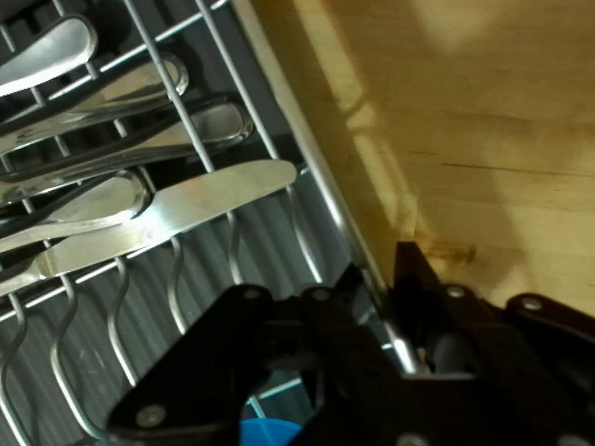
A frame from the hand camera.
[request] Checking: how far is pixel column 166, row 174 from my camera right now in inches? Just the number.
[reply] 8.6
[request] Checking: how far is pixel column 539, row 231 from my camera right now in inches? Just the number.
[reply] 9.4
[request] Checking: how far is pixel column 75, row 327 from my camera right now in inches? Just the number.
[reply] 9.7
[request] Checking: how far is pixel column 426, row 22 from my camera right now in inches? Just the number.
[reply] 9.2
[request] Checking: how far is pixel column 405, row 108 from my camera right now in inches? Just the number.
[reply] 9.5
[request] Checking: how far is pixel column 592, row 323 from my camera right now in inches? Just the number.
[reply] 4.5
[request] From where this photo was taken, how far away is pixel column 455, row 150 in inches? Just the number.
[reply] 9.4
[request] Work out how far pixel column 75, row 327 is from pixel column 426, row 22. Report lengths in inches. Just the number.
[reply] 9.7
